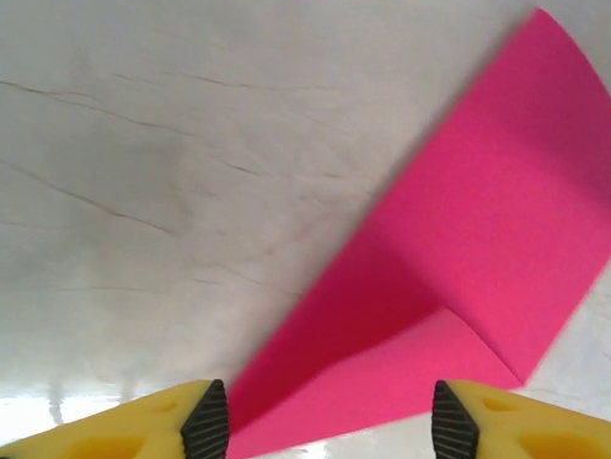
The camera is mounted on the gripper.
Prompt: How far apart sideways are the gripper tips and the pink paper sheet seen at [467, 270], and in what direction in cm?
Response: right by 4.9 cm

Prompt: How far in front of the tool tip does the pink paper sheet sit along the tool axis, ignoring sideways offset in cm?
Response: 7.6 cm

